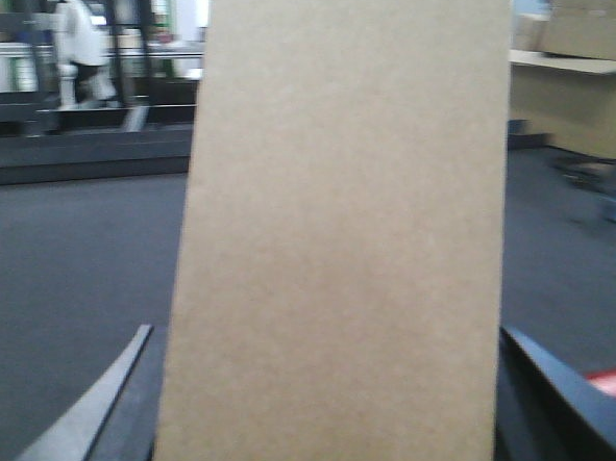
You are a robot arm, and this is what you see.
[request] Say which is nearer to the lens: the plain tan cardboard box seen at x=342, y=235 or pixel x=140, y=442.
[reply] Pixel x=140, y=442, it seems.
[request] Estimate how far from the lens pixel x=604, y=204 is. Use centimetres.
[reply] It's 94.8 cm away.
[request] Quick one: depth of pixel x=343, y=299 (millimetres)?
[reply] Pixel x=343, y=299 sits about 105 mm away.
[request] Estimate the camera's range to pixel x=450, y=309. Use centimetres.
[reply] About 9.9 cm.
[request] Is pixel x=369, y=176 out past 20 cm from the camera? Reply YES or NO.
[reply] NO
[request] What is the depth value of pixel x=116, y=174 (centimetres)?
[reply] It's roughly 102.2 cm from the lens.
